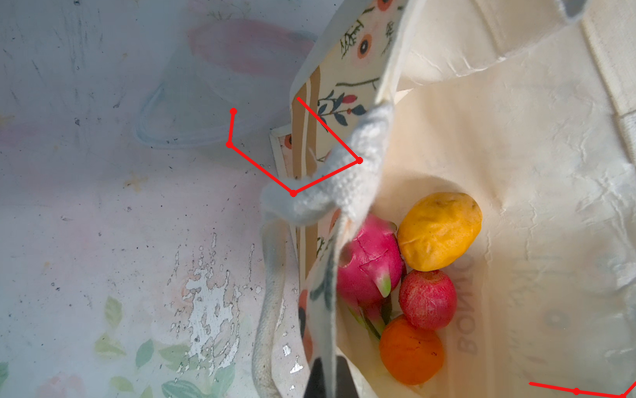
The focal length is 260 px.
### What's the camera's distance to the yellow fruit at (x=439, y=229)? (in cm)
22.9

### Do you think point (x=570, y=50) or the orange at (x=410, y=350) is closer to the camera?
point (x=570, y=50)

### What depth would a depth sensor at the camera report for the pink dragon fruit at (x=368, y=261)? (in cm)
24.0

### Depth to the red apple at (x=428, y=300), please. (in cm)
23.8

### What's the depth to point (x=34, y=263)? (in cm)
27.3

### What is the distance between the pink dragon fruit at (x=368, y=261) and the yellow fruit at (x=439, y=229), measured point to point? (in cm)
7.0

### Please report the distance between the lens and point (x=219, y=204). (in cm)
32.4

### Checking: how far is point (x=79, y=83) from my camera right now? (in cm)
30.7

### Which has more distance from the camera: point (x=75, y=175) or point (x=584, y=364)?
point (x=75, y=175)

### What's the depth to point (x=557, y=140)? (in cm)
19.0

